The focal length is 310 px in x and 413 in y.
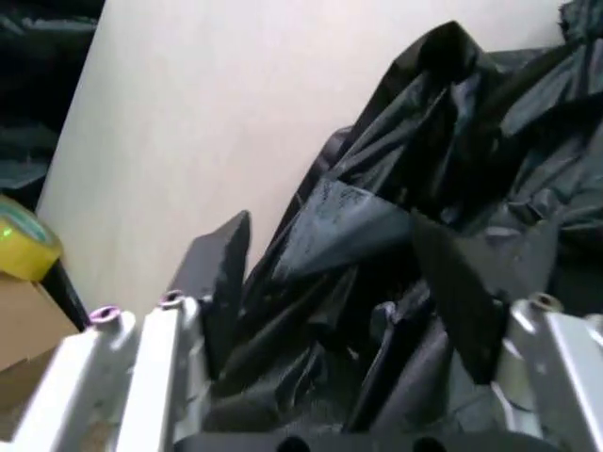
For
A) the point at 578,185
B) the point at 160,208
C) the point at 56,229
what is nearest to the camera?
the point at 578,185

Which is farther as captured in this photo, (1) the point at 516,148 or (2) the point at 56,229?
(2) the point at 56,229

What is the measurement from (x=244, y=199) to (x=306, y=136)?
0.094m

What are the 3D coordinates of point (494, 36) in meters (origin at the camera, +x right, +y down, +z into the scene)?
(0.169, -0.121, 0.257)

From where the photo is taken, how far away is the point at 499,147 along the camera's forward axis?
21.3cm

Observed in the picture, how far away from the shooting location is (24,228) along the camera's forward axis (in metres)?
0.470

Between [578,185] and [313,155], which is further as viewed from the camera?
[313,155]

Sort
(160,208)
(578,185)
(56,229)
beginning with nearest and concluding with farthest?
(578,185) → (160,208) → (56,229)

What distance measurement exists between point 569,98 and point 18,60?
684 millimetres

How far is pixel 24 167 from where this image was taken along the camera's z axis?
21.03 inches

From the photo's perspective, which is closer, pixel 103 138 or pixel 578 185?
pixel 578 185

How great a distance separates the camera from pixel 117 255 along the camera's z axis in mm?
460

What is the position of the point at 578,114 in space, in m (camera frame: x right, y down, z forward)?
(0.191, -0.057, 0.203)

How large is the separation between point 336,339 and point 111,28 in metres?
0.510

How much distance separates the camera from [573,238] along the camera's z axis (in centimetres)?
17.9

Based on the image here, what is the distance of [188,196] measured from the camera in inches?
15.86

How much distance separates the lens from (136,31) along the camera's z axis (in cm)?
46.5

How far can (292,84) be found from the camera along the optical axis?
341 millimetres

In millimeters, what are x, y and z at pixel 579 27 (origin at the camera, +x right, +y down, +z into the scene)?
(196, -103, 209)

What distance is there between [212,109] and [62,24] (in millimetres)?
312

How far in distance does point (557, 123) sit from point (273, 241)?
0.769 ft

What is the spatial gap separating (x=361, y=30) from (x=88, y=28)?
471mm

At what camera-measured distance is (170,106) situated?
0.425m
